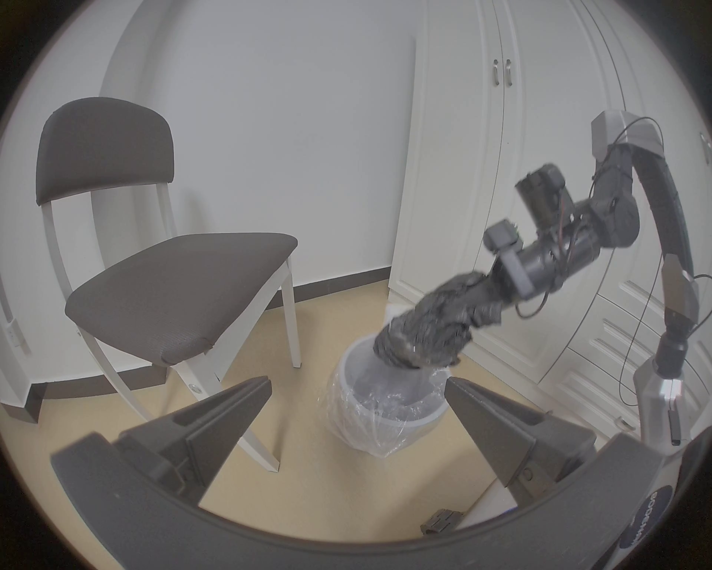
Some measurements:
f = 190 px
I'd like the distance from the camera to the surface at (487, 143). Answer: About 45 cm.
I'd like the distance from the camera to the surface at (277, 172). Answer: About 66 cm.
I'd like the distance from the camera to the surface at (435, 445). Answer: About 40 cm.
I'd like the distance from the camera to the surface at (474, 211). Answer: About 57 cm.
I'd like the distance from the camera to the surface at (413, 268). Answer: About 84 cm.
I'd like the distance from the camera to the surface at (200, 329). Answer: About 14 cm.
